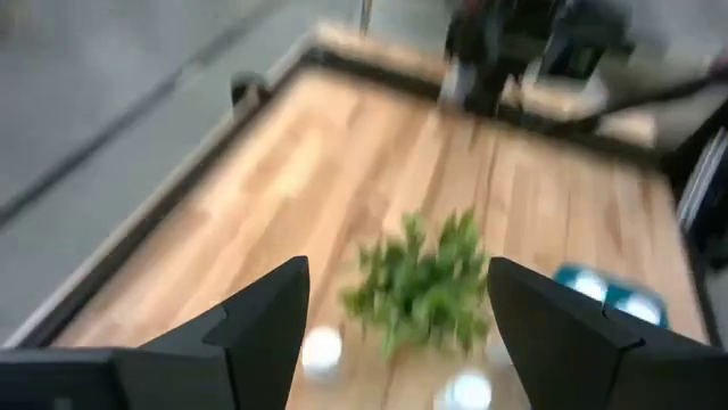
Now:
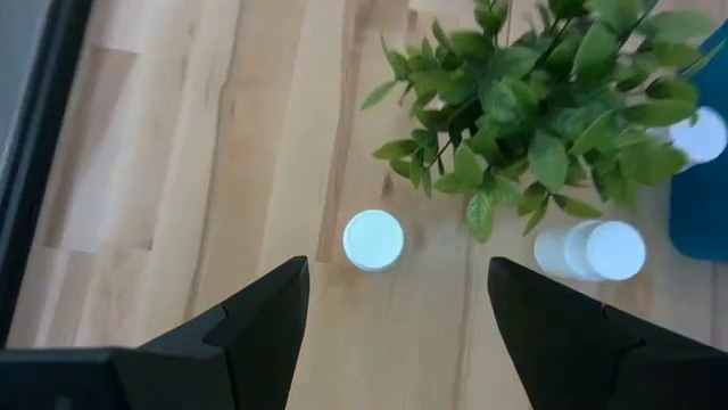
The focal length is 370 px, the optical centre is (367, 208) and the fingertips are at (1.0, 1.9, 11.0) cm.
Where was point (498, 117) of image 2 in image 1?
[402, 283]
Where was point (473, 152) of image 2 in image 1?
[390, 304]
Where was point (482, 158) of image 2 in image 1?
[395, 311]
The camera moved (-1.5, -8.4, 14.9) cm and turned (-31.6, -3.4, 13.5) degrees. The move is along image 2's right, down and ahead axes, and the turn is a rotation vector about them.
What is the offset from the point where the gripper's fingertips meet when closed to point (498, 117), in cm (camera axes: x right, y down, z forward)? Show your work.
In image 1: (402, 283)
Lens distortion: small
Corrected for the turn = (402, 283) rotated by (31.6, 3.4, -13.5) degrees = (419, 60)
Disparity in x = 419 - 498 = -79 px
Pixels from centre = 419 - 367 = 52 px
Depth = (focal length × move right - pixels from centre × move ahead) / disparity = (370 × (-1.5) - 52 × 14.9) / (-79) = (-555 - 774.8) / (-79) = -1329.8 / (-79) = 16.8 cm
Right of the camera = (x - centre x) × depth / focal length = (498 - 367) × 16.8 / 370 = 5.9 cm
Down from the camera = (y - centre y) × depth / focal length = (117 - 208) × 16.8 / 370 = -4.1 cm
From the fingertips = (right, down, depth) - fingertips = (5.9, -4.1, 16.8) - (1.0, 1.9, 11.0) = (4.9, -6.0, 5.8) cm
Between the fingers? no
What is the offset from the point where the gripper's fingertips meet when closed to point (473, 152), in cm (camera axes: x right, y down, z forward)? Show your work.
In image 1: (390, 304)
Lens distortion: small
Corrected for the turn = (390, 304) rotated by (31.6, 3.4, -13.5) degrees = (411, 85)
Disparity in y = 85 - 152 = -67 px
Pixels from centre = 85 - 208 = -123 px
Depth = (focal length × move down - pixels from centre × move ahead) / disparity = (370 × (-8.4) - (-123) × 14.9) / (-67) = (-3108 - (-1832.7)) / (-67) = -1275.3 / (-67) = 19.0 cm
Right of the camera = (x - centre x) × depth / focal length = (473 - 367) × 19.0 / 370 = 5.4 cm
Down from the camera = (y - centre y) × depth / focal length = (152 - 208) × 19.0 / 370 = -2.9 cm
From the fingertips = (right, down, depth) - fingertips = (5.4, -2.9, 19.0) - (1.0, 1.9, 11.0) = (4.4, -4.8, 8.0) cm
Between the fingers? no
